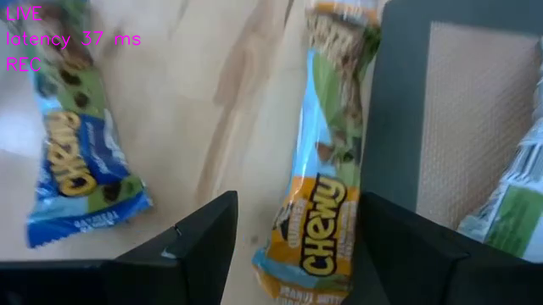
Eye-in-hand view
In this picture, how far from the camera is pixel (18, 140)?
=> 12.9 centimetres
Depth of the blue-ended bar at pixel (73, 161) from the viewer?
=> 10.0 centimetres
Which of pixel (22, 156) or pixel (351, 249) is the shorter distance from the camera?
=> pixel (351, 249)
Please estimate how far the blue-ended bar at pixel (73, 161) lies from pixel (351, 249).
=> 10.6 centimetres
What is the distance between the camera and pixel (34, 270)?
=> 3.4 centimetres
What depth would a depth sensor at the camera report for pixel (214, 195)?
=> 12.0 centimetres
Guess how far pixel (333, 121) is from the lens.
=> 10.0 centimetres
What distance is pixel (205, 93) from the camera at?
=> 13.3 centimetres
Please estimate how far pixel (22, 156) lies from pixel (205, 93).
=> 9.0 centimetres
